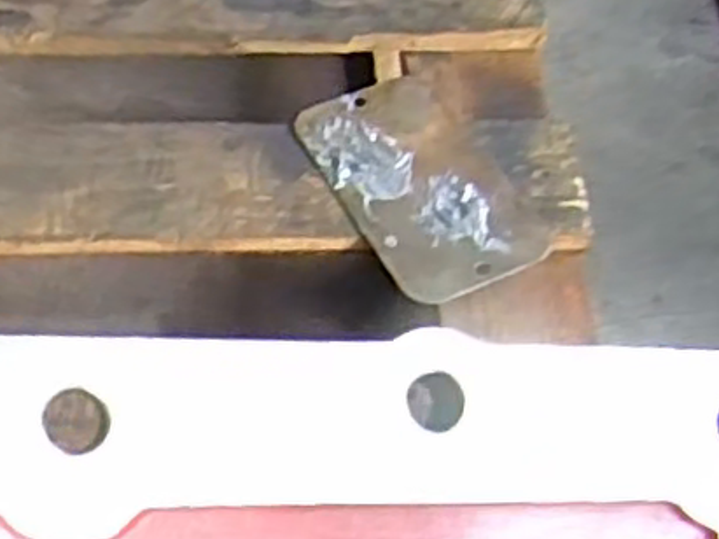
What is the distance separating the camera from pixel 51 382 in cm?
18.7

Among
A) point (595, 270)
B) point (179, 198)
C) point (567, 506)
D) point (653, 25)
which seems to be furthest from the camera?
point (653, 25)

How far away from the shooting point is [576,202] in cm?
54.4

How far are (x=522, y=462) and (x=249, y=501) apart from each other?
0.05 meters

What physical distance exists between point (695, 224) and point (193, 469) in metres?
0.58

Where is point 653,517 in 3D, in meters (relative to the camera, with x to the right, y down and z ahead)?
(0.057, 0.048, 0.219)

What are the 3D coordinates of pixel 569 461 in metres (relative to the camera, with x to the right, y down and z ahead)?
(0.040, 0.037, 0.215)

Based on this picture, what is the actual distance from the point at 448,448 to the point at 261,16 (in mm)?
453

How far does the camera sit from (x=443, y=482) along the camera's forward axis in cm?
20.5

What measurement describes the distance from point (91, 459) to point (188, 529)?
2.1cm

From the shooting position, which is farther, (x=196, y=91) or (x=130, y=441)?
(x=196, y=91)

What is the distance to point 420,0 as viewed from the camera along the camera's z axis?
63.1cm

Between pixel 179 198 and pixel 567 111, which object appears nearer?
pixel 179 198

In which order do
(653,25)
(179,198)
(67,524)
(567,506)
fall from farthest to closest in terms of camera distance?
1. (653,25)
2. (179,198)
3. (567,506)
4. (67,524)

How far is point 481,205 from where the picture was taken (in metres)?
0.54

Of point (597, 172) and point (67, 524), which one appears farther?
point (597, 172)

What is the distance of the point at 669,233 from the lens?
0.70 metres

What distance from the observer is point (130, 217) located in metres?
0.53

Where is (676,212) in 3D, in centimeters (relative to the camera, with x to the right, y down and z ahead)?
(20.0, -3.6, 71.3)

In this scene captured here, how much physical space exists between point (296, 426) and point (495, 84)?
0.44m

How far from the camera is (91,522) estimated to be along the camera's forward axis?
18.5cm

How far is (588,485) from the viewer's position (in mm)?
216

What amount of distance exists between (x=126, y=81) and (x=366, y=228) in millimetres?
281
